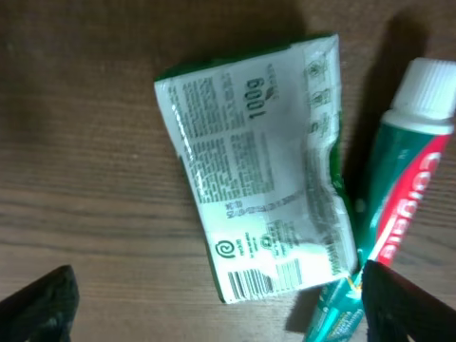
Question: Which direction, left or right, in the image should the toothpaste tube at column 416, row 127 be carried to place it onto the green-and-white packet at column 252, row 108?
Answer: Left.

Question: If the camera pans left, will the toothpaste tube drift toward the middle of the frame?
Answer: No.

